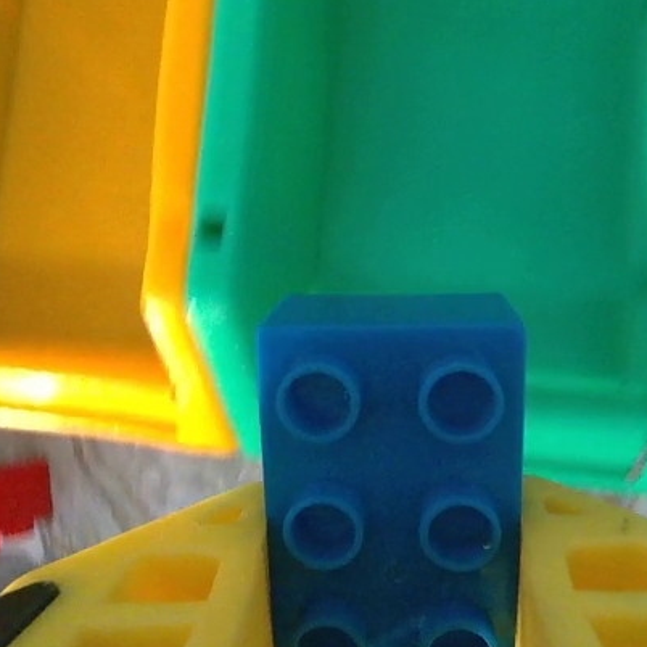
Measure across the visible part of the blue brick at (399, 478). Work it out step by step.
True size ~ 3.0 cm
Edge pixels: (264, 478), (520, 478)
Size in the image = 520 - 264 = 256 px
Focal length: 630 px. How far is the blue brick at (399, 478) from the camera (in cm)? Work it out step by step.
Distance from the camera = focal length * true size / size in the image = 630 * 3.0 / 256 = 7.4 cm
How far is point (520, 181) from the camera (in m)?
0.200
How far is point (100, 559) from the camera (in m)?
0.069
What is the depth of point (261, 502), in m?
0.082
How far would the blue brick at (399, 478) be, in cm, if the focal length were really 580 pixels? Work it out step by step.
Distance from the camera = focal length * true size / size in the image = 580 * 3.0 / 256 = 6.8 cm
